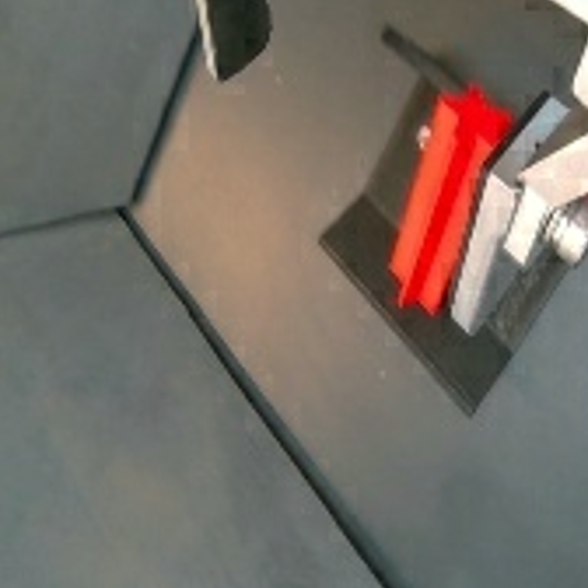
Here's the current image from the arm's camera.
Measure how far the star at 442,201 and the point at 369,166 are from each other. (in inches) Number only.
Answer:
3.8
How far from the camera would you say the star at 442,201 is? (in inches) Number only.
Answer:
10.4
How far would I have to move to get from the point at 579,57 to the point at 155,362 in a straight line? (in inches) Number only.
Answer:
12.9
